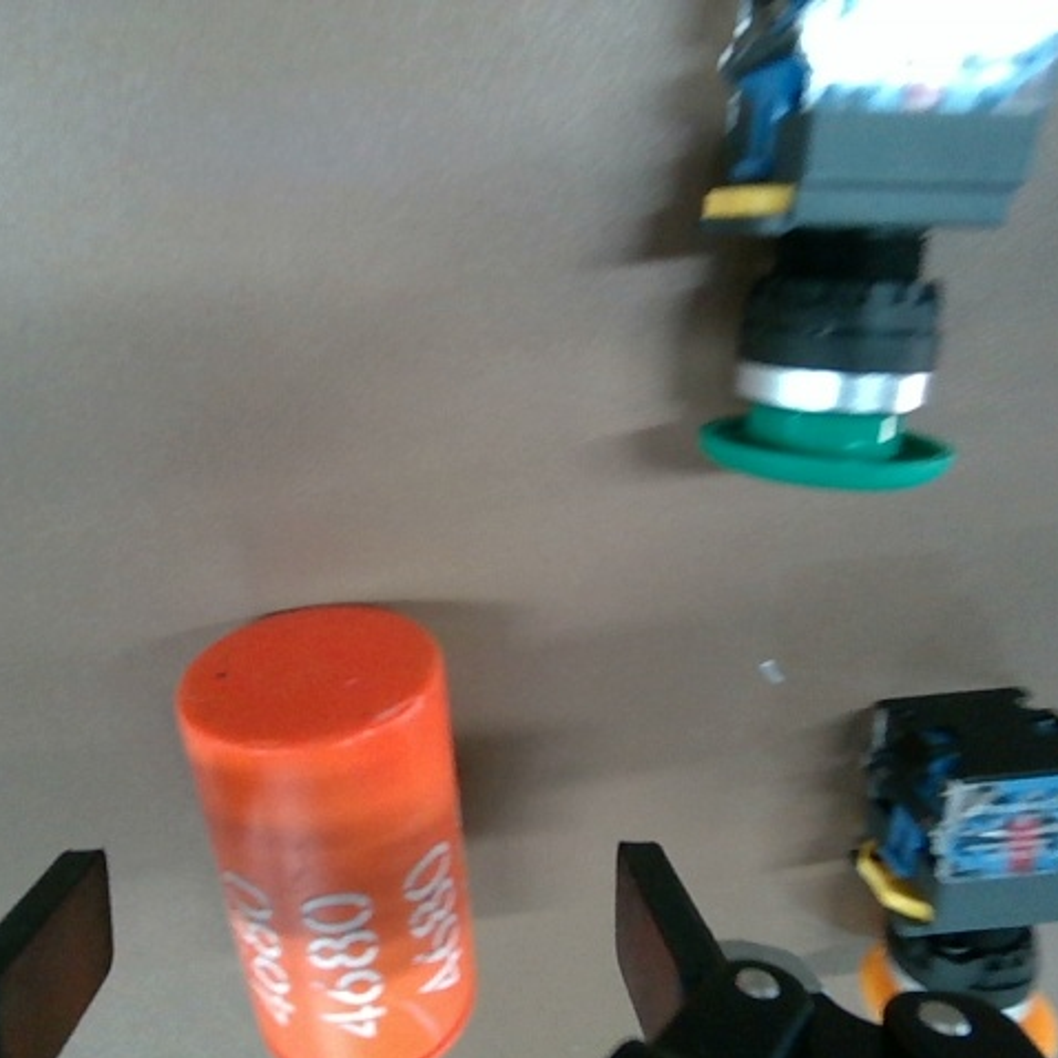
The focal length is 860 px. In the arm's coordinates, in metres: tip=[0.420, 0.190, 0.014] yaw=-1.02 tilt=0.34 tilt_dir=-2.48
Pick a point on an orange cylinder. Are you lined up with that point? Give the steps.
Orange cylinder: at (315, 713)
Going straight down, the gripper lands at: (369, 865)
Error right in the image ≈ -0.006 m
Error up in the image ≈ 0.042 m
Image right, in the arm's axes = (cos(yaw), sin(yaw)) = (cos(-1.02), sin(-1.02)) = (0.523, -0.852)
Image up, in the arm's axes = (-sin(yaw), cos(yaw)) = (0.852, 0.523)
Move = error right * image right + error up * image up = -0.006 * (0.523, -0.852) + 0.042 * (0.852, 0.523) = (0.033, 0.027) m
Target = tip + move = (0.420, 0.190) + (0.033, 0.027) = (0.453, 0.217) m
Distance to move = sqrt(0.033^2 + 0.027^2) = 0.043 m
Lined up (within 0.02 m)? 0.043 >= 0.02, so no
